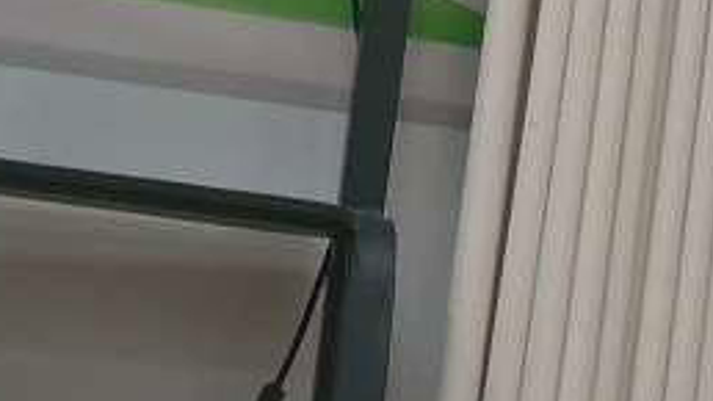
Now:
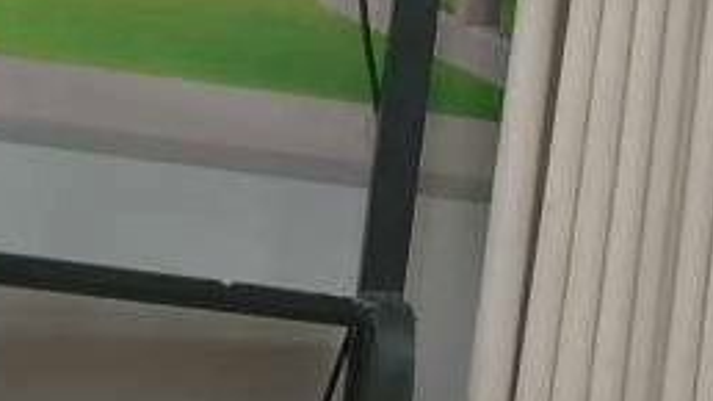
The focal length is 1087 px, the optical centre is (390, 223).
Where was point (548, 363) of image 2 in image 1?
[527, 283]
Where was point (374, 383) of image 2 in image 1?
[354, 294]
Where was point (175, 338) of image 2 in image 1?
[152, 262]
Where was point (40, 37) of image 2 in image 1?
out of view
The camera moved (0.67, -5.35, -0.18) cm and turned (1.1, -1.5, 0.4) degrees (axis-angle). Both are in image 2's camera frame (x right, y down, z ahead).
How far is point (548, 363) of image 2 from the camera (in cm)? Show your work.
Match in image 1: (527, 283)
Lens distortion: small
Without the rotation = (527, 283) rotated by (-1.1, 1.5, -0.4) degrees = (557, 303)
Parallax in y = 303 - 363 = -60 px
Pixels from centre = 303 - 223 = 80 px
Depth = (focal length · move down - pixels from centre · move ahead) / parallax = (1087 · (-5.35) - 80 · (-0.18)) / (-60) = (-5815.45 - (-14.4)) / (-60) = -5801.05 / (-60) = 96.7 cm
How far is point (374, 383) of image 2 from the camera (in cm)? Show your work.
Match in image 1: (354, 294)
Lens distortion: small
Without the rotation = (354, 294) rotated by (-1.1, 1.5, -0.4) degrees = (383, 315)
Parallax in y = 315 - 383 = -68 px
Pixels from centre = 315 - 223 = 92 px
Depth = (focal length · move down - pixels from centre · move ahead) / parallax = (1087 · (-5.35) - 92 · (-0.18)) / (-68) = (-5815.45 - (-16.56)) / (-68) = -5798.89 / (-68) = 85.3 cm
